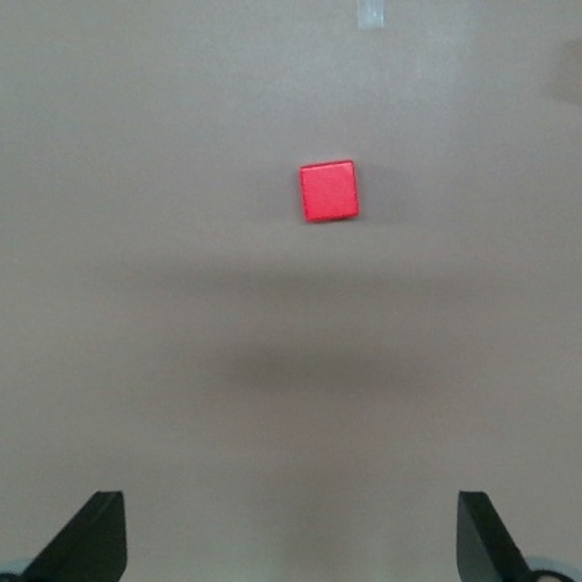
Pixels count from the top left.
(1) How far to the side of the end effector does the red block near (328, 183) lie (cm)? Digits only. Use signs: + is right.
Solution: +1
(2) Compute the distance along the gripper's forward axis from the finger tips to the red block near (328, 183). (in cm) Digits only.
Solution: 36
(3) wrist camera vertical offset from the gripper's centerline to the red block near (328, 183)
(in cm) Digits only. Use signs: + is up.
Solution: +13
